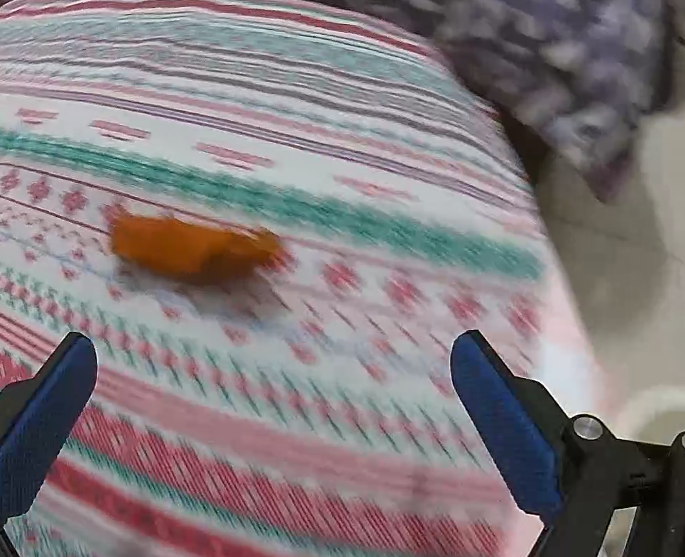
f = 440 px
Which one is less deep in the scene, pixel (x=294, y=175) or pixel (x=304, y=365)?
pixel (x=304, y=365)
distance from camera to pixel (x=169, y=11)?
approx. 26.7 centimetres
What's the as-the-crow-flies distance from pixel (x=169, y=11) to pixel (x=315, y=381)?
approx. 28.5 centimetres
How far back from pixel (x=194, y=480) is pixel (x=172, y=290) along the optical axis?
approx. 3.2 centimetres
